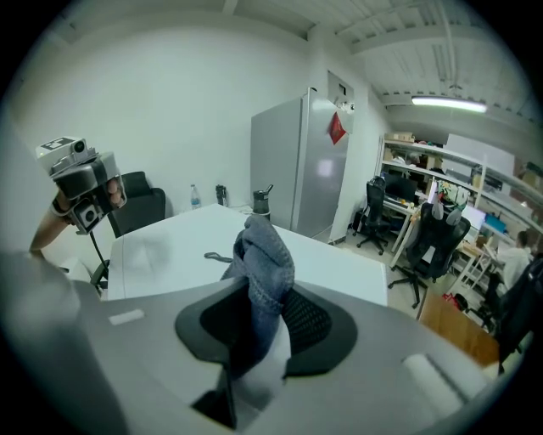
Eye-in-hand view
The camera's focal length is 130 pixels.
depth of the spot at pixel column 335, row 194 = 89.3 centimetres
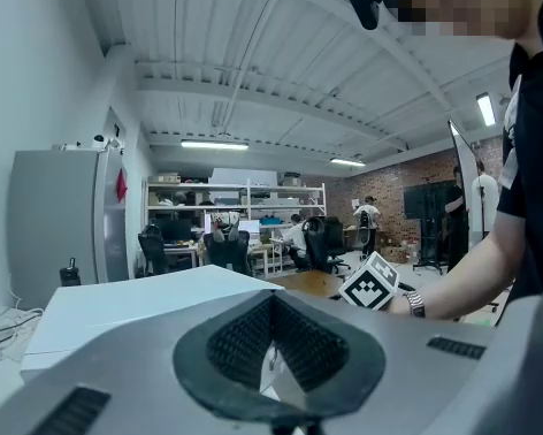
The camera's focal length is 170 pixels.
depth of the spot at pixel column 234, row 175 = 427.1 centimetres
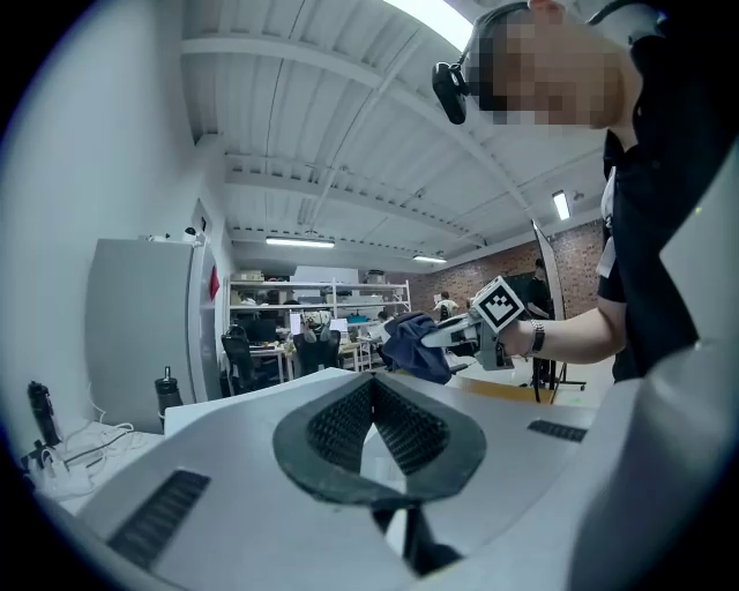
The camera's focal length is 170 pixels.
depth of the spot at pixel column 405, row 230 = 360.0 centimetres
